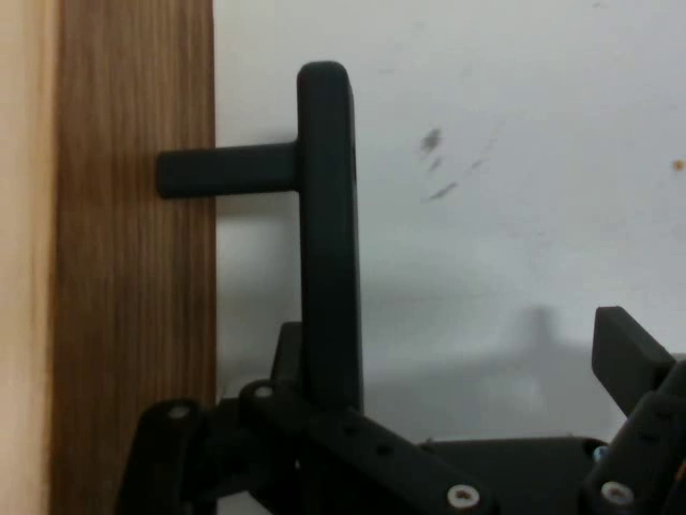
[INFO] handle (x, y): <327, 235>
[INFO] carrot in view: false
